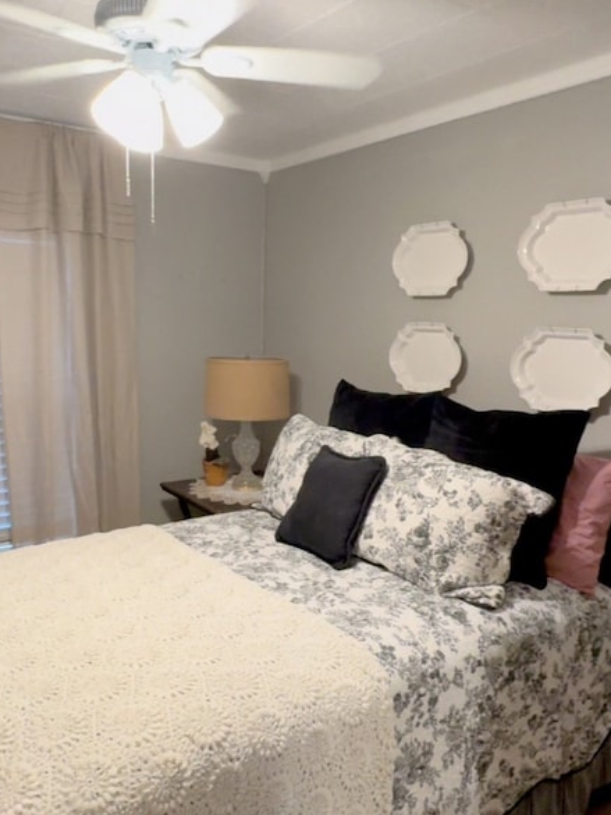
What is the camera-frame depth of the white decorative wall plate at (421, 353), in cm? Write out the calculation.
Edges: (388, 359), (463, 359)
Physical span across the line of sight ≈ 31.8 cm
Apparent span = 463 - 388 = 75 px
Focal length ≈ 710 px
Depth = focal length * physical span / apparent span = 710 * 31.8 / 75 = 301.0 cm
